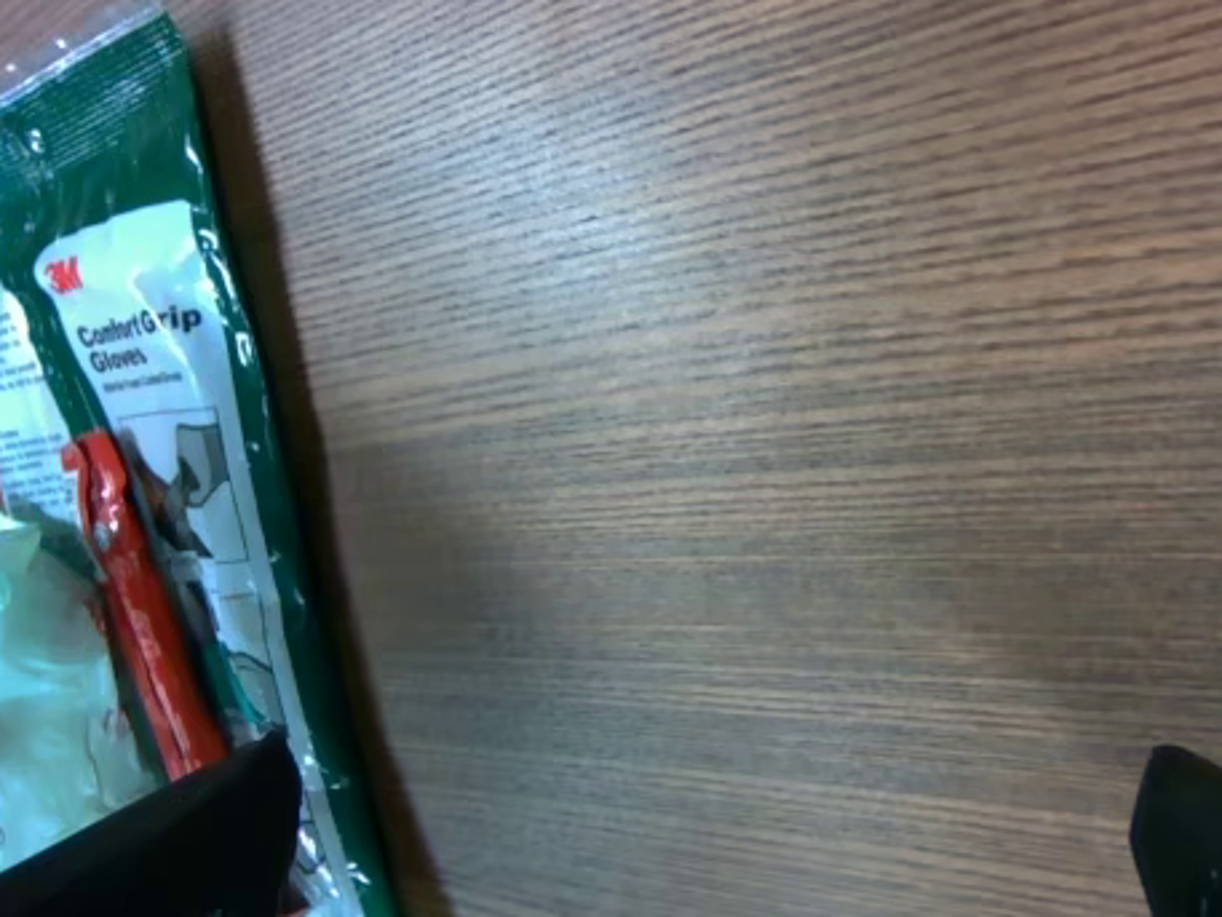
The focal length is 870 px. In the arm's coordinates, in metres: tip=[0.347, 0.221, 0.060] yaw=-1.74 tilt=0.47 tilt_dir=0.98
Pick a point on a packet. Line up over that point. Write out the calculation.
Packet: pixel (57, 180)
Spot straight below the gripper: (882, 576)
Gap right in the image ≈ -0.216 m
Gap up in the image ≈ 0.076 m
Image right, in the arm's axes = (cos(yaw), sin(yaw)) = (cos(-1.74), sin(-1.74)) = (-0.168, -0.986)
Image up, in the arm's axes = (-sin(yaw), cos(yaw)) = (0.986, -0.168)
Move = gap right * image right + gap up * image up = -0.216 * (-0.168, -0.986) + 0.076 * (0.986, -0.168) = (0.111, 0.200) m
Target = tip + move = (0.347, 0.221) + (0.111, 0.200) = (0.458, 0.421) m
Distance to move = sqrt(0.111^2 + 0.200^2) = 0.229 m
Lined up before the move (within 0.02 m)? 0.229 >= 0.02, so no
